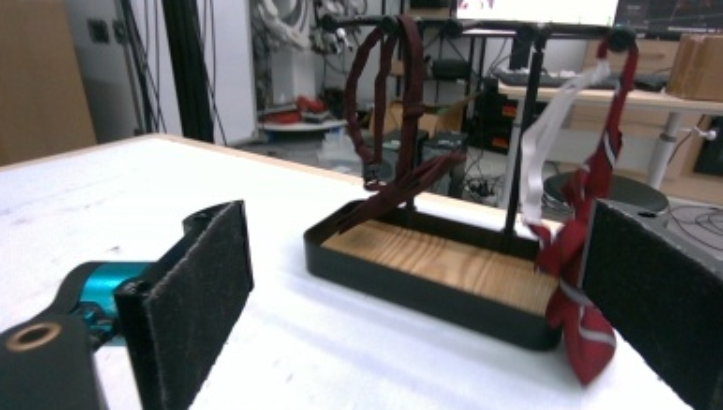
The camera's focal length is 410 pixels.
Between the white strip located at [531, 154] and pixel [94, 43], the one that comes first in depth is the white strip located at [531, 154].
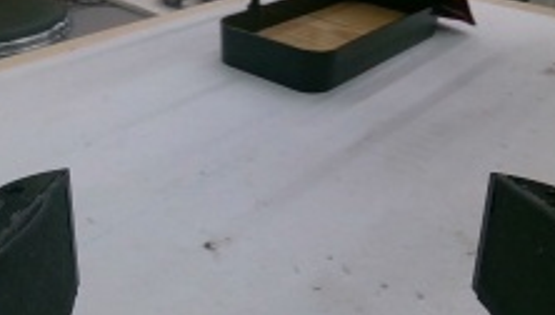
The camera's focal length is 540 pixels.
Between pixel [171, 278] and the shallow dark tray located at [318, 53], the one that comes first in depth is pixel [171, 278].
